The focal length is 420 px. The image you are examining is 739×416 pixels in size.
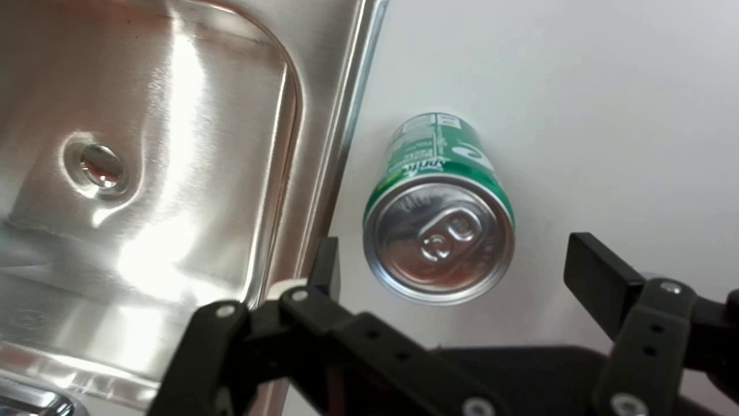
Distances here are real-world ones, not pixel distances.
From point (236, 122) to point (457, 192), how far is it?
0.26m

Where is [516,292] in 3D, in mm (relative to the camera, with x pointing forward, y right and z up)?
(280, 94, -55)

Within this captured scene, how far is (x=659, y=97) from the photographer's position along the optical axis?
226 millimetres

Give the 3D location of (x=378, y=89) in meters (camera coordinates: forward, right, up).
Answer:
(0.240, 0.003, 0.068)

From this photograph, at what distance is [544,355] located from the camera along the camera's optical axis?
0.308 feet

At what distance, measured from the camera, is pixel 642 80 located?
22.4cm

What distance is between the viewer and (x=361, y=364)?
0.280 ft

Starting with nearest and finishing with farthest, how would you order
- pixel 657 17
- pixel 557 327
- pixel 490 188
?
pixel 490 188
pixel 657 17
pixel 557 327

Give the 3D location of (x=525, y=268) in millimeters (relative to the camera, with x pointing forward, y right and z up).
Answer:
(273, 98, -38)

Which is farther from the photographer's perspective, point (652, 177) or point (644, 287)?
point (652, 177)

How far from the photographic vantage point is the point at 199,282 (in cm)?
42.0

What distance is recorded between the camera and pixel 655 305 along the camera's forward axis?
108 mm

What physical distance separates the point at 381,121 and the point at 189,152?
20.7 centimetres

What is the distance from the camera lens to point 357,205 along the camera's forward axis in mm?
269

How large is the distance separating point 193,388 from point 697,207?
0.905ft

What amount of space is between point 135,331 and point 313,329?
0.35m

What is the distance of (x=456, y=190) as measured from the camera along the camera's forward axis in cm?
15.5

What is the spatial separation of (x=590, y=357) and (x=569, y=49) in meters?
0.18

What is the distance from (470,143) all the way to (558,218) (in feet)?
0.32

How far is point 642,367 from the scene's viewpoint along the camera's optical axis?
80mm

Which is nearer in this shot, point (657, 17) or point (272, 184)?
point (657, 17)

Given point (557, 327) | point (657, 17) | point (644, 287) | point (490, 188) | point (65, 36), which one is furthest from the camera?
point (65, 36)

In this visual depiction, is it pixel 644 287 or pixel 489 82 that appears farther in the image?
pixel 489 82
